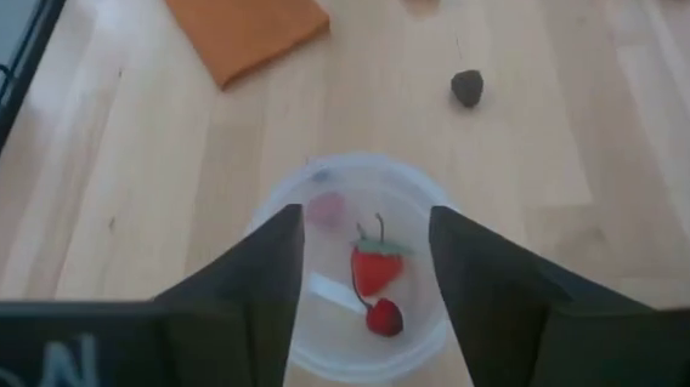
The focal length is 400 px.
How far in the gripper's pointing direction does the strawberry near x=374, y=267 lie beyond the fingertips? 4.3 in
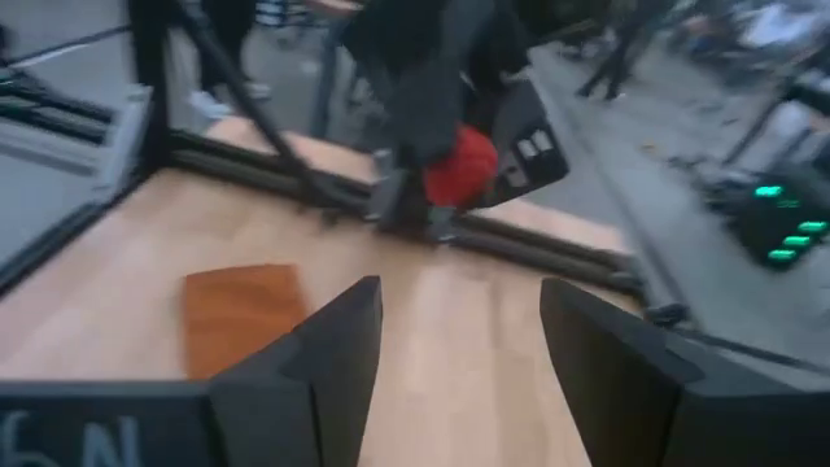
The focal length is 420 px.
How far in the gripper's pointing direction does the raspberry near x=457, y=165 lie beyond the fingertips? 2.0 in
